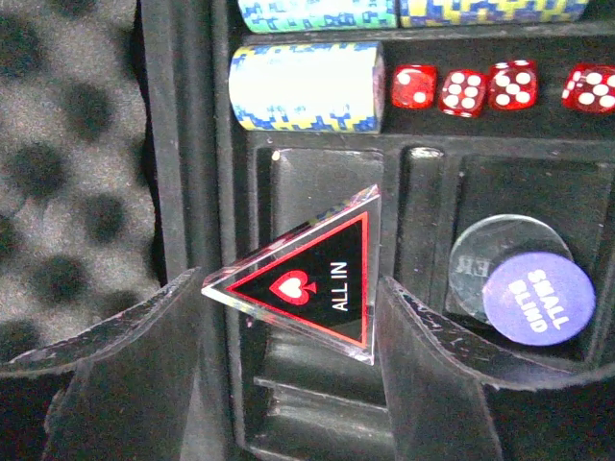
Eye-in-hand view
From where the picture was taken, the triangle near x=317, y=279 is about 5.6 in away.
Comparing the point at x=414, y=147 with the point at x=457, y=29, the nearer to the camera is the point at x=457, y=29.
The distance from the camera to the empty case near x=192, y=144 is 7.7 in.
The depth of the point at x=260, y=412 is 10.7 in.
